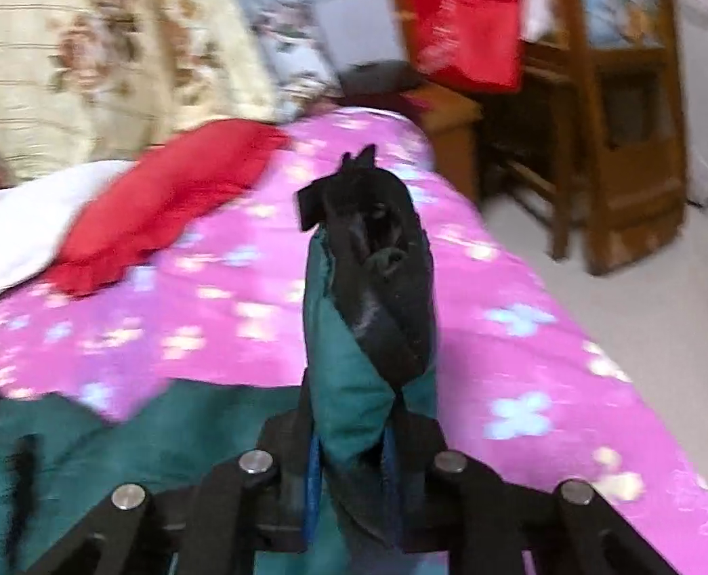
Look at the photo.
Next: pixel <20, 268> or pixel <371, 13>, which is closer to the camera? pixel <20, 268>
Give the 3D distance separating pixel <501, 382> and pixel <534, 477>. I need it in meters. 0.071
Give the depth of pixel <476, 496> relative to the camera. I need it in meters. 0.067
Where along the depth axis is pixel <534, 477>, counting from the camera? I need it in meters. 0.206
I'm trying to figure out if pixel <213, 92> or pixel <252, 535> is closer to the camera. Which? pixel <252, 535>
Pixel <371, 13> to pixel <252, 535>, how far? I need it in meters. 1.139
